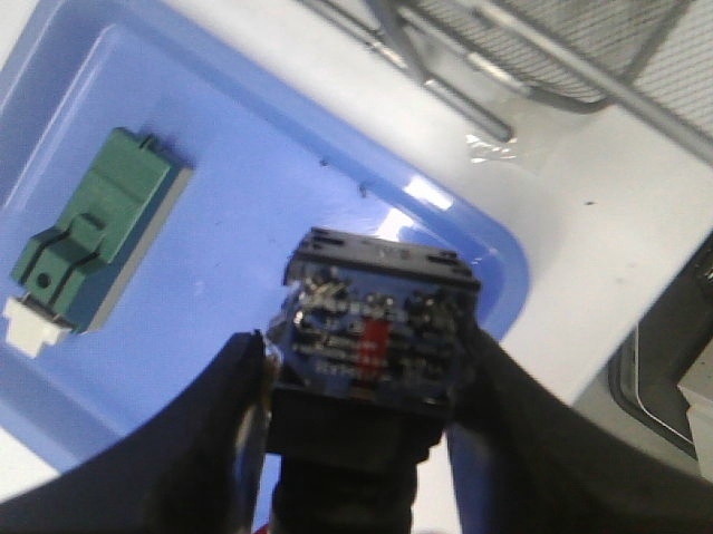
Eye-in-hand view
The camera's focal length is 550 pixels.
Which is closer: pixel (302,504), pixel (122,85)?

Pixel (302,504)

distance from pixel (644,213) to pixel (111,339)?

33.3 cm

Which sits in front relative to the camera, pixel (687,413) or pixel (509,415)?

Pixel (509,415)

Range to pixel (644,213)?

29.8 cm

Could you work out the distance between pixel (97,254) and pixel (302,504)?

26.0 cm

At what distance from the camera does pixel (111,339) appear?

36.4 cm

